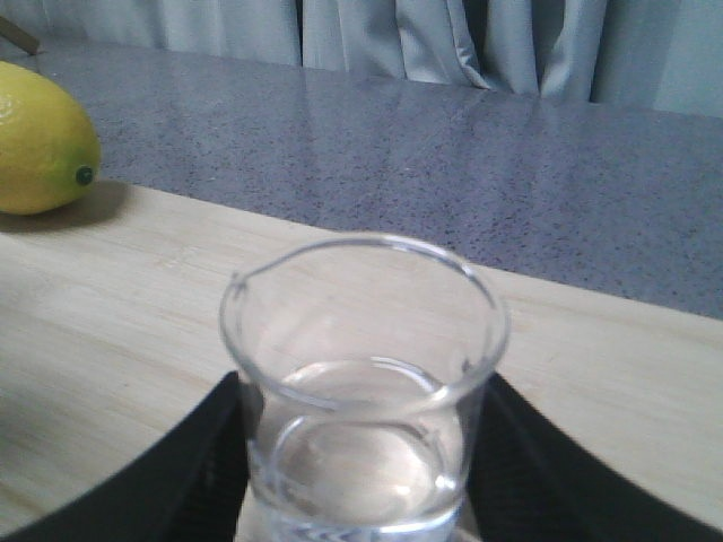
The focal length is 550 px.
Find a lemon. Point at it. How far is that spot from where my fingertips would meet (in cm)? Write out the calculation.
Where the fingertips would meet: at (369, 408), depth ≈ 11.7 cm
Lemon: at (40, 136), depth ≈ 22.5 cm
Ahead = object depth - fingertip depth = 22.5 - 11.7 = 10.8 cm
Right of the fingertips ≈ -13.2 cm
Down from the fingertips ≈ -8.1 cm
Straight-line distance = √(ahead² + right² + down²) = √(10.8² + (-13.2)² + (-8.1)²) = 18.9 cm
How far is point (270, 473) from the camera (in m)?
0.127
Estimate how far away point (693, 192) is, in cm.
31.4
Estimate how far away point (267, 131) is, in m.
0.411
